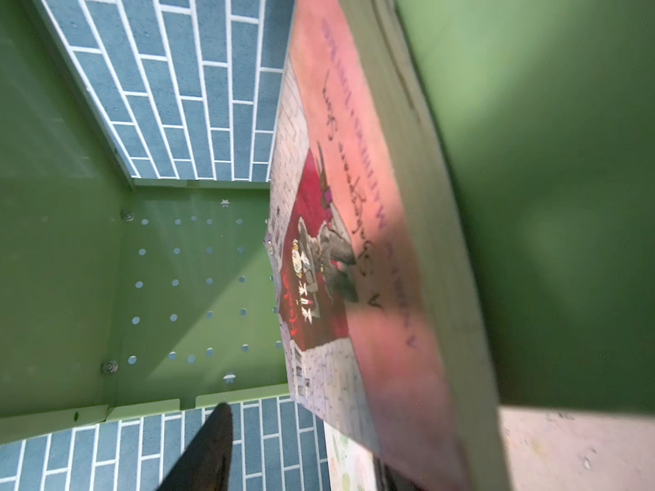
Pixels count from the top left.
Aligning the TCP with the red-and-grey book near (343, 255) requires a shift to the right.
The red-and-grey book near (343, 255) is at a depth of 3.6 in.
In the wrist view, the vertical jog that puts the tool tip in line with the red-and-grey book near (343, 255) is 1.8 in up.
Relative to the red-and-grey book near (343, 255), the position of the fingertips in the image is lower.
